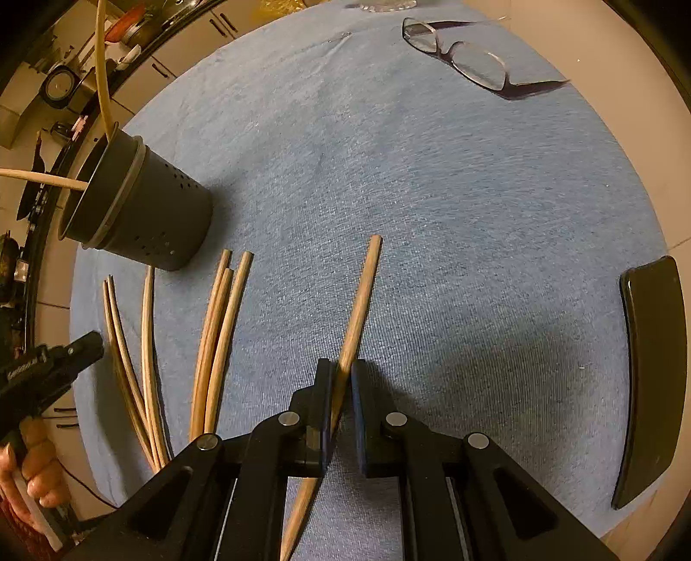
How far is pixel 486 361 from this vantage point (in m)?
0.109

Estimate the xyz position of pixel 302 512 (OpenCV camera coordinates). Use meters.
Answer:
(-0.023, 0.126, 0.118)

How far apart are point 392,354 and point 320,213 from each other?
87 mm

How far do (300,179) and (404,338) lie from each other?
114 mm

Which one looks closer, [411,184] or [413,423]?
[413,423]

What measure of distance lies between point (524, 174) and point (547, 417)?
0.134 meters

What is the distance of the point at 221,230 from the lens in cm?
16.8

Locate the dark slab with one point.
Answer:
(652, 371)

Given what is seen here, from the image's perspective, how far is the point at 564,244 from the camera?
0.103 metres

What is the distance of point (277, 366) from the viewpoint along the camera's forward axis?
0.457 feet

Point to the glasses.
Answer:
(471,65)

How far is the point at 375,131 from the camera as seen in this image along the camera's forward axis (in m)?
0.146

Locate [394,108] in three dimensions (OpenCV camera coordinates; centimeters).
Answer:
(3.7, -13.0, 14.5)

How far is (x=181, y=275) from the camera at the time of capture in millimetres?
175

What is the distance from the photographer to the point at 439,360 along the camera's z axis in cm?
11.6

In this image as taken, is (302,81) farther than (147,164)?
Yes

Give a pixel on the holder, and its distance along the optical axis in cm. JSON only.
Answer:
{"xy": [143, 216], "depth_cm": 12.0}

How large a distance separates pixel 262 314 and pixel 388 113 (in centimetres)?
15.5

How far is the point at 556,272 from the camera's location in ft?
0.338

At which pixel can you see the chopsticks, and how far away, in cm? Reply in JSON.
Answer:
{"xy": [216, 341], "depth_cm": 15.4}
